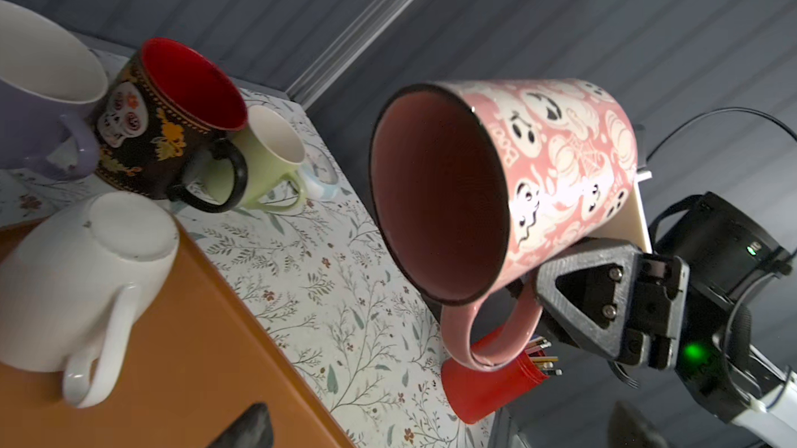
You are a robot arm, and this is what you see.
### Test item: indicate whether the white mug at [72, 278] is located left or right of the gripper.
Left

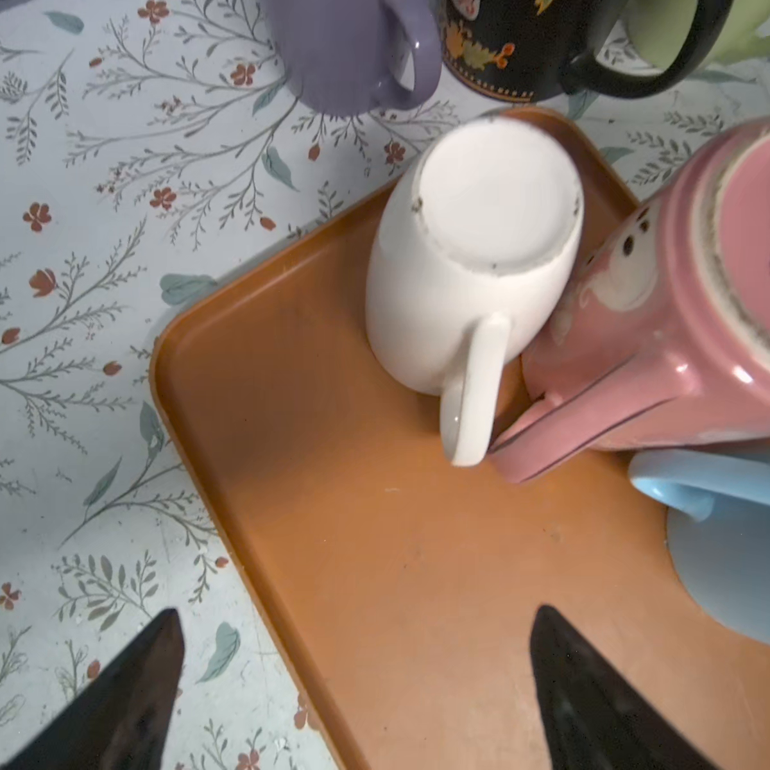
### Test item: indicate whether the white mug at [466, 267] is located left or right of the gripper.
Right

